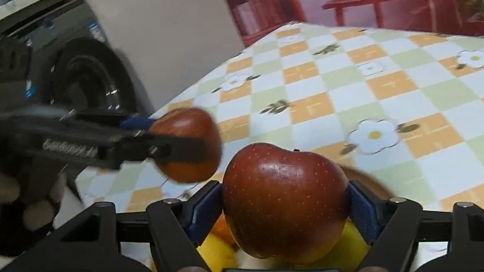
[request] Can you estimate how wide the red apple at (285, 202) actually is?
[reply] around 0.054 m
[request] Please tell me the depth of the red apple at (285, 202) as seen from the camera.
[reply] around 0.115 m
